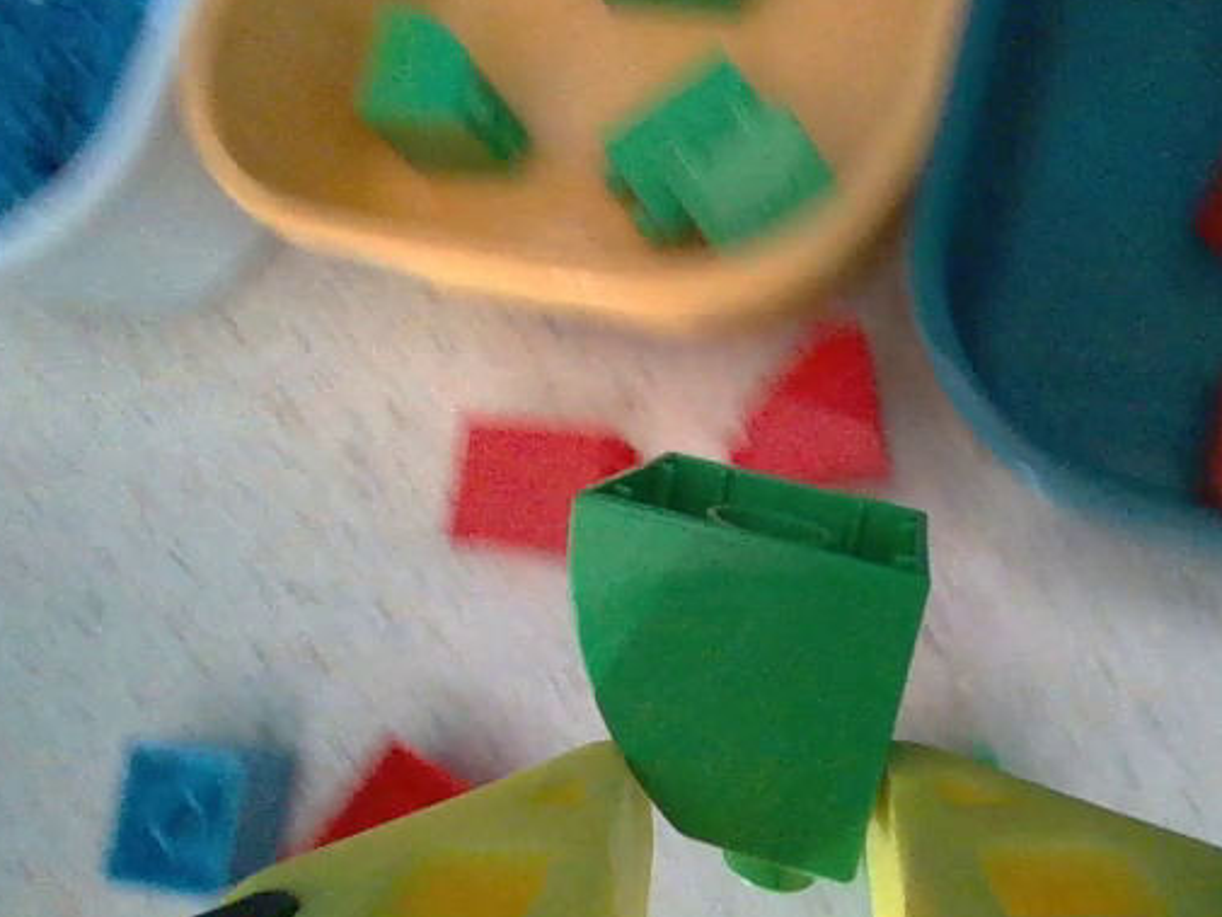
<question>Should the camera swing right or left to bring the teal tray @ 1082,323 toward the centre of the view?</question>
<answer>right</answer>
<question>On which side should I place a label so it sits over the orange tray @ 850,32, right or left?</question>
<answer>right</answer>
